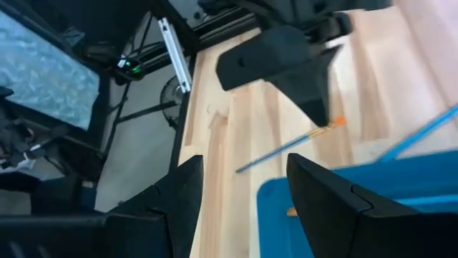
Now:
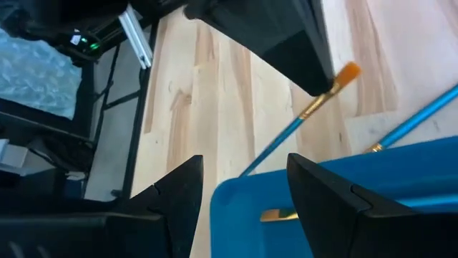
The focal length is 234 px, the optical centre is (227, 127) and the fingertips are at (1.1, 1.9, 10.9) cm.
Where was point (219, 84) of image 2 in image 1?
[252, 112]
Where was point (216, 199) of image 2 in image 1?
[261, 196]
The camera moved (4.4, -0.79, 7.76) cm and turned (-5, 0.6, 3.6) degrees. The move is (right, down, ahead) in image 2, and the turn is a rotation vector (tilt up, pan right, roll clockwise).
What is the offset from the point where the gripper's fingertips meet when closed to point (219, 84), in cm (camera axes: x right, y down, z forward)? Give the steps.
Match in image 1: (252, 112)
Lens distortion: small
Without the rotation = (252, 112) rotated by (5, -0.6, -3.6) degrees = (248, 90)
Shift in x = 248 − 219 = 29 px
Pixels from centre = 248 − 227 = 21 px
Depth = (focal length × move right − pixels from centre × move ahead) ÷ shift = (234 × 4.4 − 21 × 7.76) ÷ 29 = (1029.6 − 162.96) ÷ 29 = 866.64 ÷ 29 = 29.9 cm
Right of the camera = (x − centre x) × depth ÷ focal length = (219 − 227) × 29.9 ÷ 234 = -1.0 cm
Down from the camera = (y − centre y) × depth ÷ focal length = (84 − 127) × 29.9 ÷ 234 = -5.5 cm
From the fingertips = (right, down, depth) − fingertips = (-1.0, -5.5, 29.9) − (1.1, 1.9, 10.9) = (-2.1, -7.4, 19.0) cm
Would the fingertips close on that exact spot? no
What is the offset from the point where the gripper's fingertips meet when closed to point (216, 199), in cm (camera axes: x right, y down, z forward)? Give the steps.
Match in image 1: (261, 196)
Lens distortion: small
Without the rotation = (261, 196) rotated by (5, -0.6, -3.6) degrees = (261, 172)
Shift in x = 261 − 216 = 45 px
Pixels from centre = 261 − 227 = 34 px
Depth = (focal length × move right − pixels from centre × move ahead) ÷ shift = (234 × 4.4 − 34 × 7.76) ÷ 45 = (1029.6 − 263.84) ÷ 45 = 765.76 ÷ 45 = 17.0 cm
Right of the camera = (x − centre x) × depth ÷ focal length = (216 − 227) × 17.0 ÷ 234 = -0.8 cm
Down from the camera = (y − centre y) × depth ÷ focal length = (199 − 127) × 17.0 ÷ 234 = 5.2 cm
From the fingertips = (right, down, depth) − fingertips = (-0.8, 5.2, 17.0) − (1.1, 1.9, 10.9) = (-1.9, 3.3, 6.1) cm
Would the fingertips close on that exact spot? no
